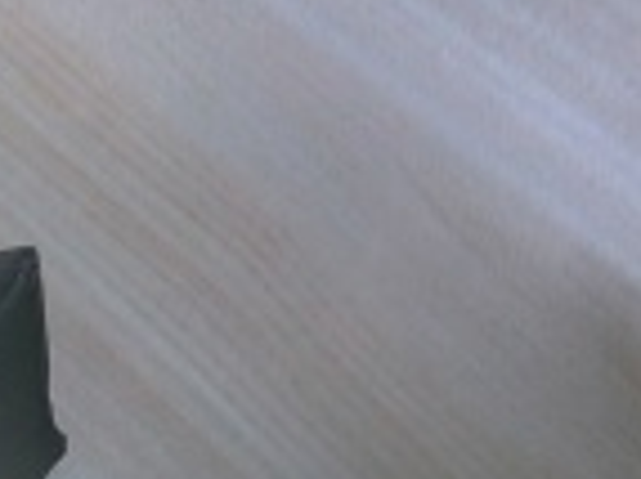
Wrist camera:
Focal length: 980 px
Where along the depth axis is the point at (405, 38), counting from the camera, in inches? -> 5.6 inches
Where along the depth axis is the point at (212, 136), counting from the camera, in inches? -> 5.7 inches
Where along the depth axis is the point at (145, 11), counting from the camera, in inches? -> 5.7 inches
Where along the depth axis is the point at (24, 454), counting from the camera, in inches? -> 3.7 inches
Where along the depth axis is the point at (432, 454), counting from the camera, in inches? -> 5.5 inches
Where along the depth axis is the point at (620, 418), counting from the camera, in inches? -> 5.4 inches
